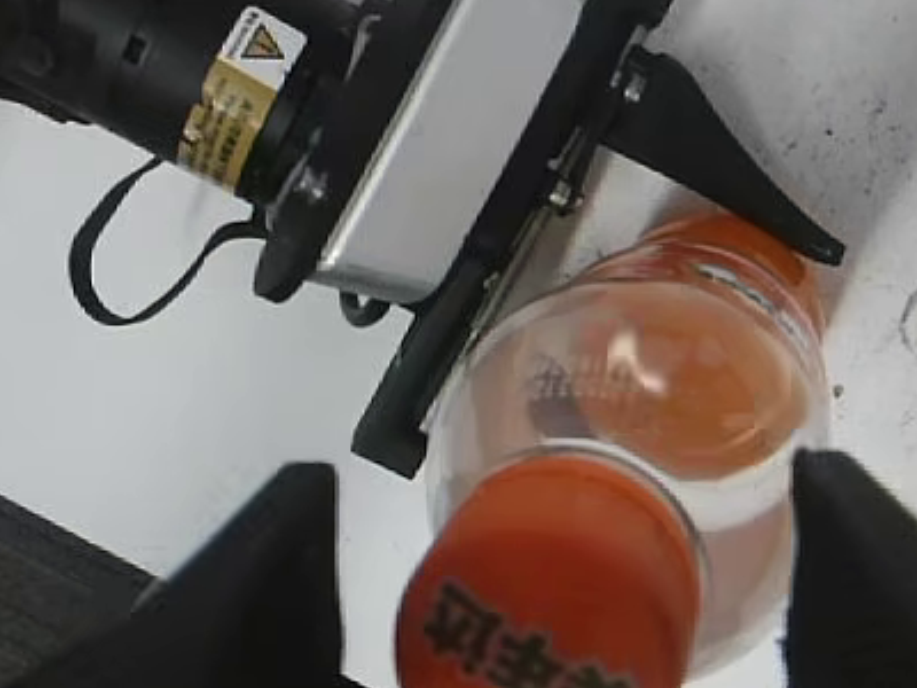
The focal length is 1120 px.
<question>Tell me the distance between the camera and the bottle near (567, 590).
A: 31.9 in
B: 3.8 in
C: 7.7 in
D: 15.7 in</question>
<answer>B</answer>
